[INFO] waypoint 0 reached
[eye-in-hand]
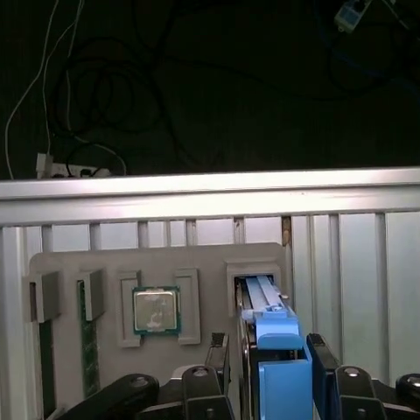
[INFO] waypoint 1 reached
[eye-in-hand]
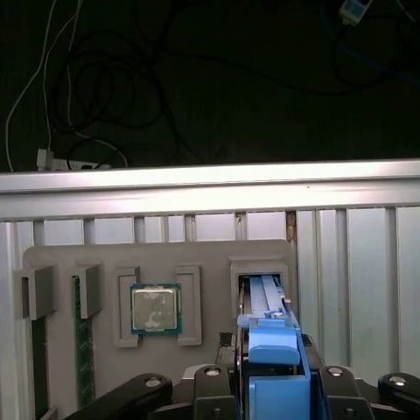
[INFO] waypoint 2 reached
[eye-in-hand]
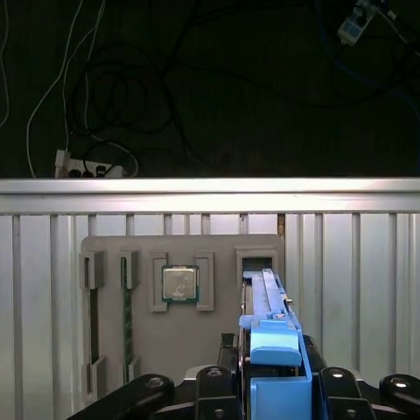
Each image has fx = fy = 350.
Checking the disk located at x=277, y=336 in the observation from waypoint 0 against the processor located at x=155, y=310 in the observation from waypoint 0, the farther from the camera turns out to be the processor.
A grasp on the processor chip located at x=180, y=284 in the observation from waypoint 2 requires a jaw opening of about 0.036 m.
